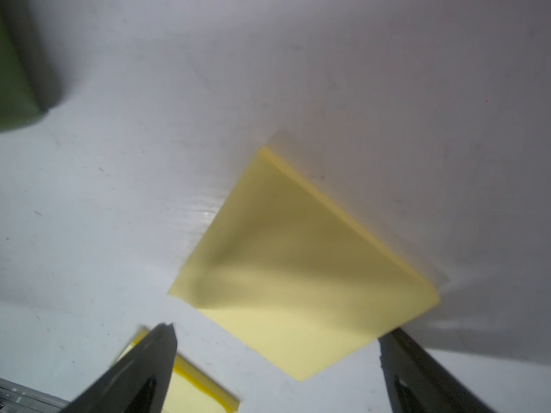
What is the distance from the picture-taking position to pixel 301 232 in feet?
0.272

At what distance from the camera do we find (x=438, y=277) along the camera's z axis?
8.1 cm

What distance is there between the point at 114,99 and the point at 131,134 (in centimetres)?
1.1

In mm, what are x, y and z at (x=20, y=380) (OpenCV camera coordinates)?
(-267, 169, 237)

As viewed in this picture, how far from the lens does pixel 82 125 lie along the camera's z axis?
85 millimetres

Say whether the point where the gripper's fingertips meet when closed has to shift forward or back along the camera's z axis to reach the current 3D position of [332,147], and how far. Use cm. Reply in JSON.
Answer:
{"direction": "back", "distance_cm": 2.5}

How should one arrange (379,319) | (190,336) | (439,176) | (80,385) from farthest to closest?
(80,385), (190,336), (379,319), (439,176)

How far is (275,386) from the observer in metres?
0.131

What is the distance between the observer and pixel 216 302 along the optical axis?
10.9 cm

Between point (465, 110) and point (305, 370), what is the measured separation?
117mm

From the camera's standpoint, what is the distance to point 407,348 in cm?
7.8

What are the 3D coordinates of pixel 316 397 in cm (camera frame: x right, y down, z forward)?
(2.2, 9.6, 12.6)

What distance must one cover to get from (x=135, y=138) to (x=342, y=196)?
7.6cm

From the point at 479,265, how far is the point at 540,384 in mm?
58

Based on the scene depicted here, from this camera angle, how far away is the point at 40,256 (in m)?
0.129

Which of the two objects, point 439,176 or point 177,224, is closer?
point 439,176

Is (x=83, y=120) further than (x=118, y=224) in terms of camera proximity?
No

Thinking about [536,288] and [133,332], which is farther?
[133,332]

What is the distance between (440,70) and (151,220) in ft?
0.358

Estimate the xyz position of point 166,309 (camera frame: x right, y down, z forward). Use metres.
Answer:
(-0.060, 0.052, 0.125)

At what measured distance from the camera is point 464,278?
0.261ft

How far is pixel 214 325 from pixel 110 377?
5.6 cm

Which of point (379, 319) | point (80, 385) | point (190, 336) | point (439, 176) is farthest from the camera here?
point (80, 385)

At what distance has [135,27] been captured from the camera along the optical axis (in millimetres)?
67

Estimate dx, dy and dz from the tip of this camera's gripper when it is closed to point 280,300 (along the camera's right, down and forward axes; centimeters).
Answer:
(0.3, -1.3, 0.2)

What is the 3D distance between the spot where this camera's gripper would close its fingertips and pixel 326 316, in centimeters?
2.4

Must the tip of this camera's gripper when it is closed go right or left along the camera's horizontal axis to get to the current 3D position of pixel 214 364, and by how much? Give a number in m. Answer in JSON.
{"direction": "left", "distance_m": 0.035}
